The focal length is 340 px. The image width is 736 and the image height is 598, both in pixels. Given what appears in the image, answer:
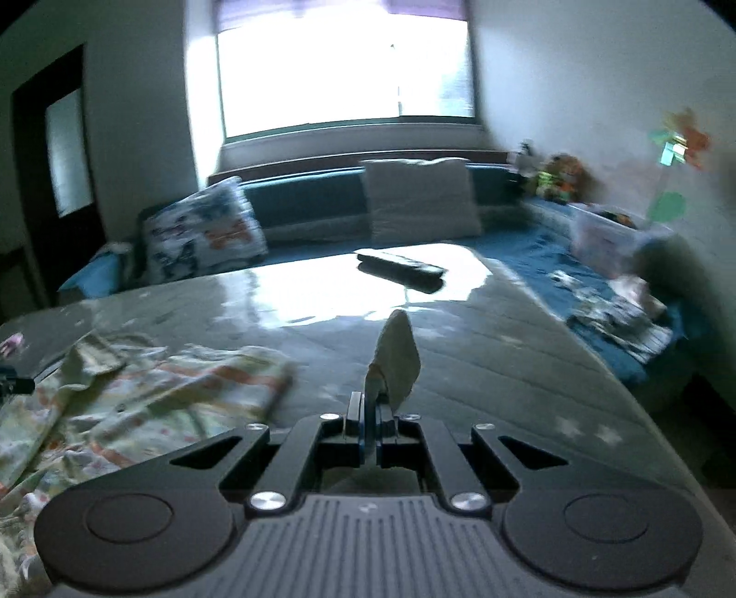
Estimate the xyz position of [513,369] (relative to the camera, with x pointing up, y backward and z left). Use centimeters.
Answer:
(-5.0, -30.0, -13.6)

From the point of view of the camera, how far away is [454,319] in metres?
0.39

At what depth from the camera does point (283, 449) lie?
0.258 ft

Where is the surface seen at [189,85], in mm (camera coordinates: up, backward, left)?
(1406, -1497, 1088)

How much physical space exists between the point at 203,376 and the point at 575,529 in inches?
12.60

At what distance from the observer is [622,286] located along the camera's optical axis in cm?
100.0

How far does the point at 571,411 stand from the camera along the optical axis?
24.3 centimetres

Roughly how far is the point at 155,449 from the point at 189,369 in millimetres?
108

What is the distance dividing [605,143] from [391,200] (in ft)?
3.93

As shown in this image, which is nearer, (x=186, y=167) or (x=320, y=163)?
(x=186, y=167)

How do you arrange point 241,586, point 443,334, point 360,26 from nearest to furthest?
point 241,586 → point 443,334 → point 360,26

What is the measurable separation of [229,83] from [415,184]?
71.68 inches

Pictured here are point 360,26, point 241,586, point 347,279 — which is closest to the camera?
point 241,586

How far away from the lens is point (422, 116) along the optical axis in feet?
7.89

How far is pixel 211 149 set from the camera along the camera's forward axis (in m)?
2.02

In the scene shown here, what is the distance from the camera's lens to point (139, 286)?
1.47 meters

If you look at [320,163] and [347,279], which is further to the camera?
[320,163]

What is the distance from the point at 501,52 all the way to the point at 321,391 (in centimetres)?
269.3

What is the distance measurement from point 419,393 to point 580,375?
0.16 meters

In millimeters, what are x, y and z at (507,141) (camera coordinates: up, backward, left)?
(1287, -2121, -1019)

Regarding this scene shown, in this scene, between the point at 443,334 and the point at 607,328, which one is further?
the point at 607,328

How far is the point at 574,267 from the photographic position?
1.24 meters

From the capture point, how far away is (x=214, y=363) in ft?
1.07
